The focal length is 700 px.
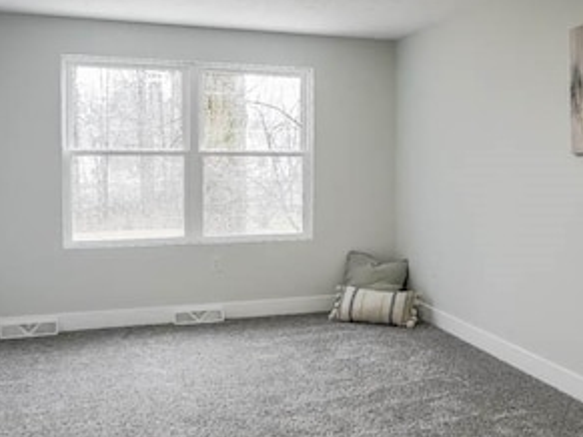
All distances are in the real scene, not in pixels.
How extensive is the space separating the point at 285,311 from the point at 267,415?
7.04 ft

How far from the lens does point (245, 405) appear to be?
3.61 metres

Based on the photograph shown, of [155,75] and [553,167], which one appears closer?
[553,167]

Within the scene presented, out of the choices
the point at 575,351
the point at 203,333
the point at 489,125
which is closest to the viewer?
the point at 575,351

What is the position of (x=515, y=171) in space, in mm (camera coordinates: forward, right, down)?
(3982, 1320, -276)

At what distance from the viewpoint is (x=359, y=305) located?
205 inches

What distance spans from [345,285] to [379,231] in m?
0.56

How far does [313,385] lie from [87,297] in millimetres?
2132

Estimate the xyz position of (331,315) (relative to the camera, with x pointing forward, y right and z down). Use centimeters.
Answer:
(535, 32, 73)

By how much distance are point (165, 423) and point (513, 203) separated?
2.24m

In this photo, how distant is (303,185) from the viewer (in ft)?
18.5

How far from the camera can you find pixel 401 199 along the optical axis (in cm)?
566

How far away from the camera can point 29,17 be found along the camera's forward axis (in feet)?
16.4

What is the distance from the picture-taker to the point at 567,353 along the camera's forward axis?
360 centimetres

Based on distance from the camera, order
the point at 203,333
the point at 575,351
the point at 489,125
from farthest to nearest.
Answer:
the point at 203,333 → the point at 489,125 → the point at 575,351

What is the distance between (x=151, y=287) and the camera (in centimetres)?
536

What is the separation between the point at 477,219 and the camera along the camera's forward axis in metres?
4.45

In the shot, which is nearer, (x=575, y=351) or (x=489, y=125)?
(x=575, y=351)

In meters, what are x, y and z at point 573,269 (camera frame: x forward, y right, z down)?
(3.52, 1.47, 0.27)

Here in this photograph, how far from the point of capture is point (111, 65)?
522 centimetres

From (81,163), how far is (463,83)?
2.78m

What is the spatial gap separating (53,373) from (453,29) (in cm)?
330
